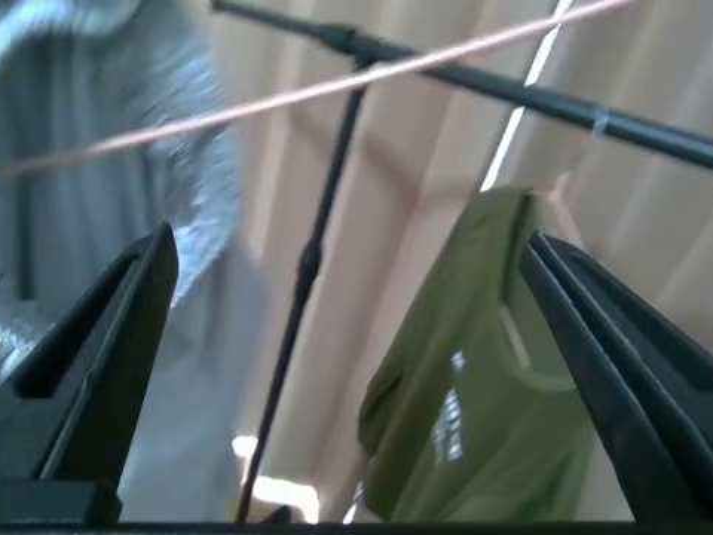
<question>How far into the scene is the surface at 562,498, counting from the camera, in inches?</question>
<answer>About 13.9 inches.</answer>
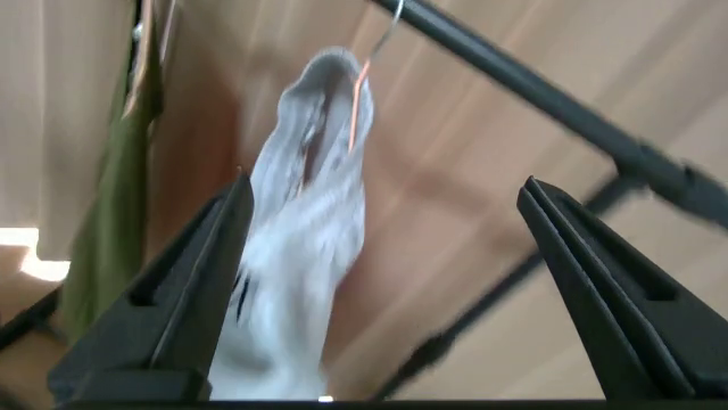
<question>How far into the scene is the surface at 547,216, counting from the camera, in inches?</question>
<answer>About 5.5 inches.</answer>
